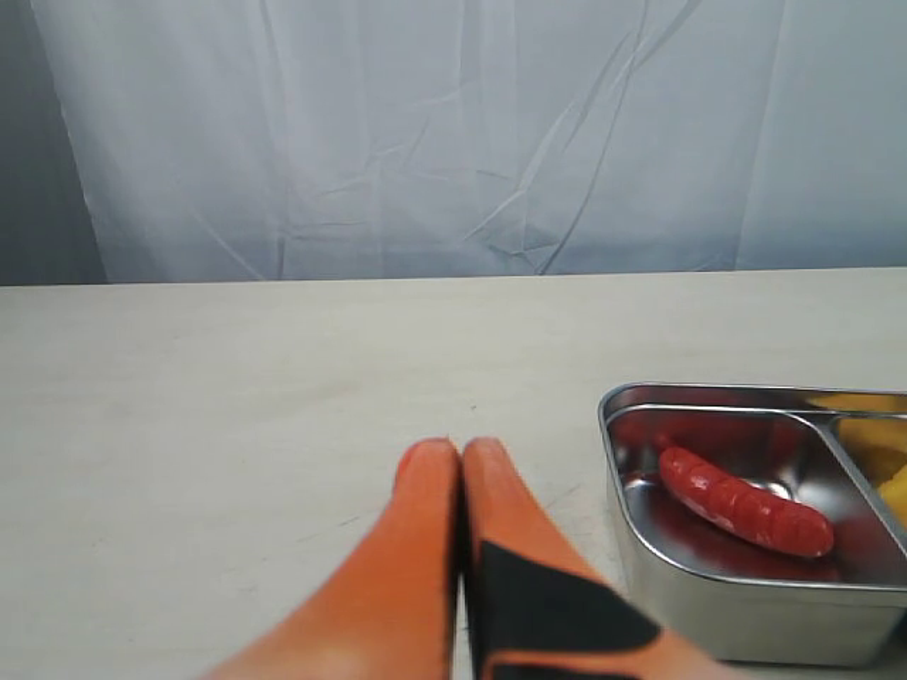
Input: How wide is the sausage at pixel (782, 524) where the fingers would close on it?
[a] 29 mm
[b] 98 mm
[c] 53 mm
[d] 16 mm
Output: a
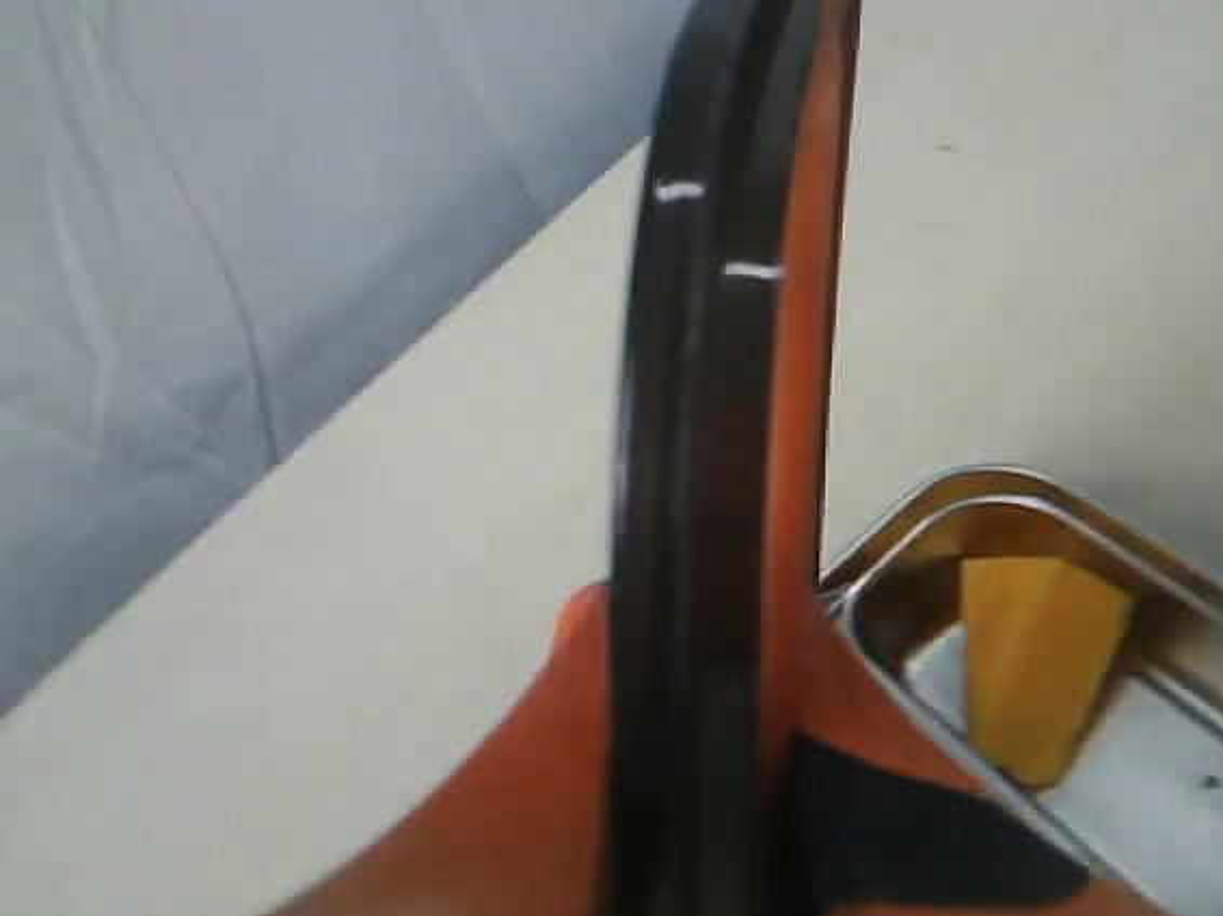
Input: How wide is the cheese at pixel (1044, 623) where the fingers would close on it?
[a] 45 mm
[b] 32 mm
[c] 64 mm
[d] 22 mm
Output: a
